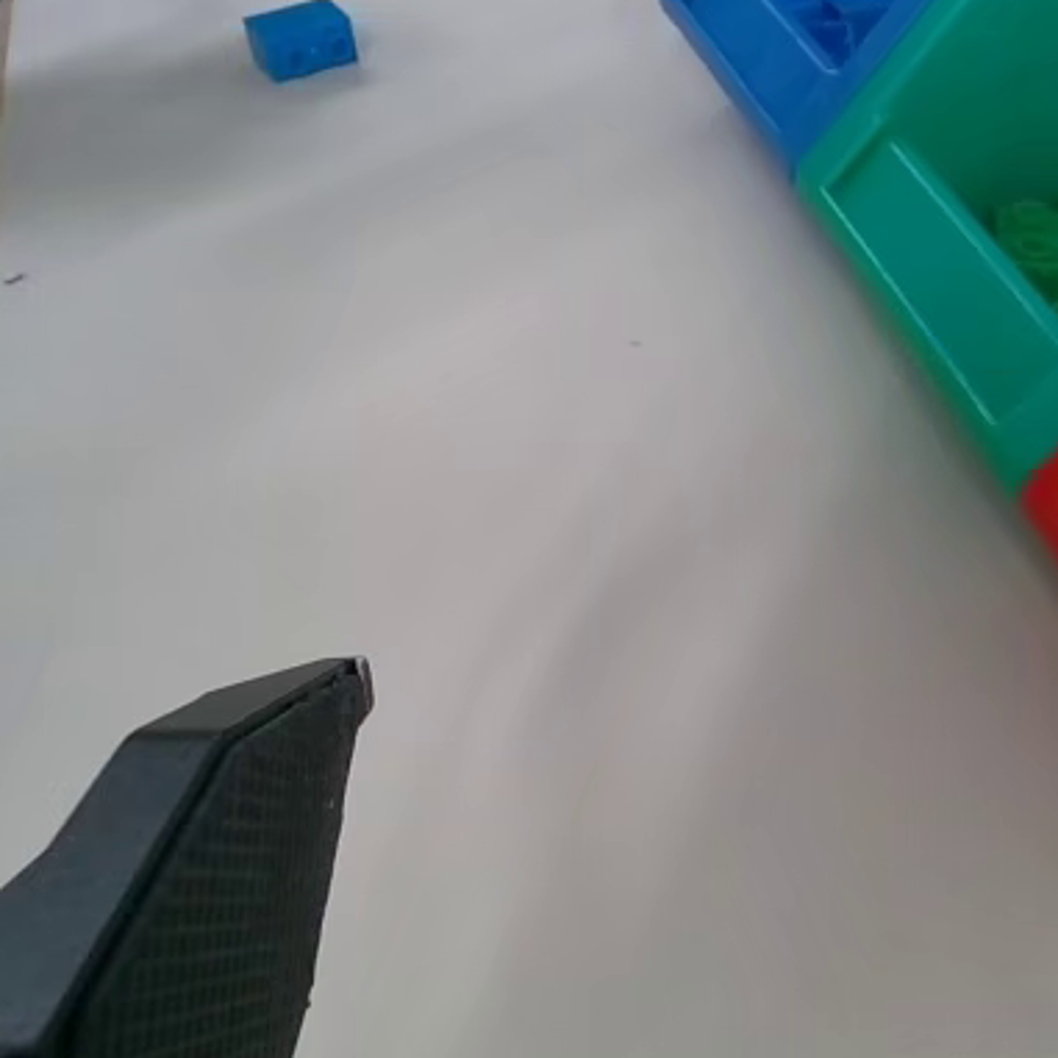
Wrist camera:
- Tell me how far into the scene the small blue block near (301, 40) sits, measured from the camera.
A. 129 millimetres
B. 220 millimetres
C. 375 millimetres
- C. 375 millimetres
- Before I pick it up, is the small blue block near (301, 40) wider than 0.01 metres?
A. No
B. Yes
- B. Yes
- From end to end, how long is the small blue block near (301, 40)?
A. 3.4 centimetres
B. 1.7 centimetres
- A. 3.4 centimetres
